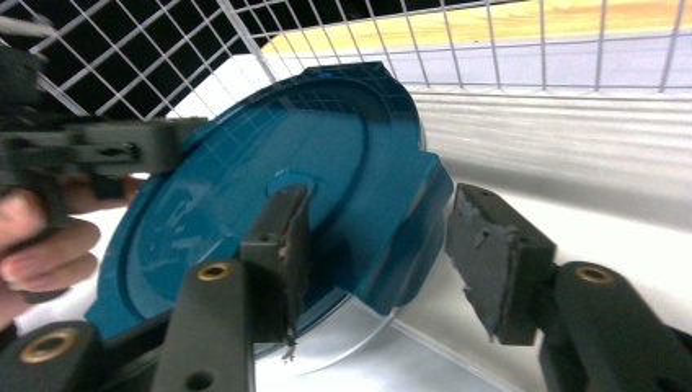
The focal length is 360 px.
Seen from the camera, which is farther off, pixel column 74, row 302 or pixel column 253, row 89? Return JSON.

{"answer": "pixel column 253, row 89"}

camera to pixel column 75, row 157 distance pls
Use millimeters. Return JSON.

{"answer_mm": 173}

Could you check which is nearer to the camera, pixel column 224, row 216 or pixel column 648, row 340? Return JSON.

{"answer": "pixel column 648, row 340"}

